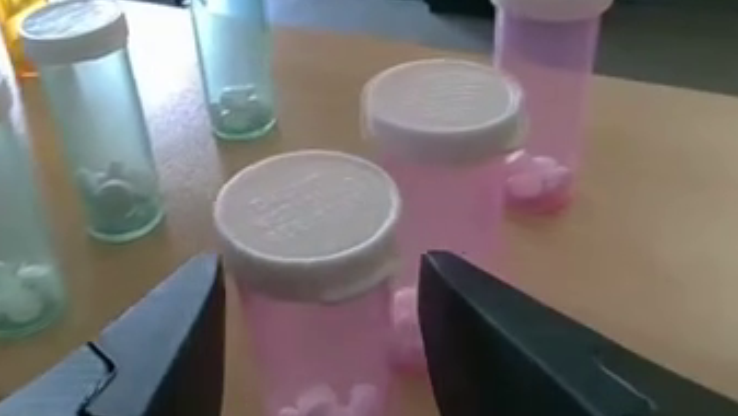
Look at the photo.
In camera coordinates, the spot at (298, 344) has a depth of 11.2 centimetres.
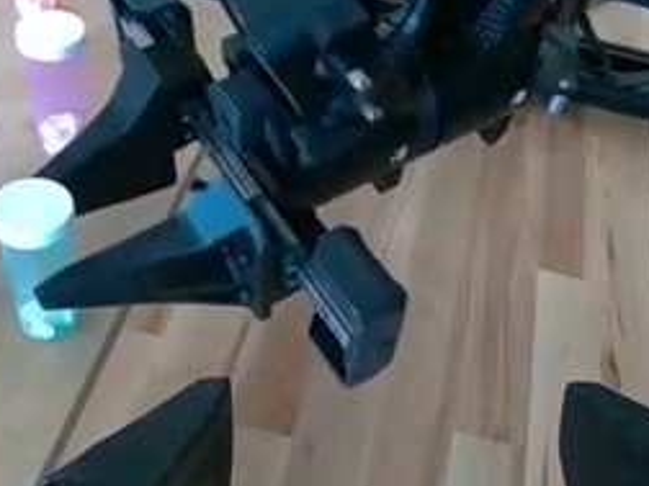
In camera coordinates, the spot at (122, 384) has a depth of 47.6 centimetres.
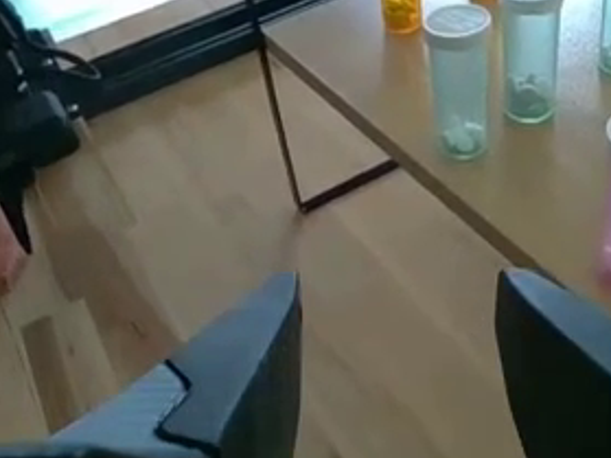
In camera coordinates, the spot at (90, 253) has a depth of 52.4 centimetres.
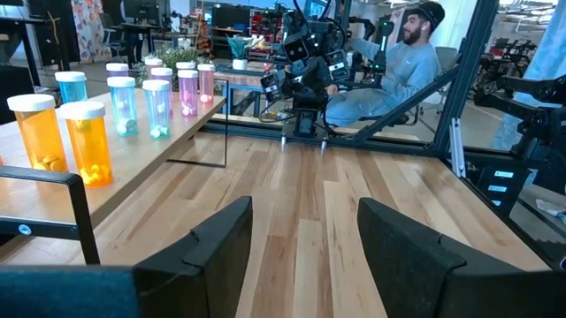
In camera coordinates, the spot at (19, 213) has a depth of 18.8 centimetres.
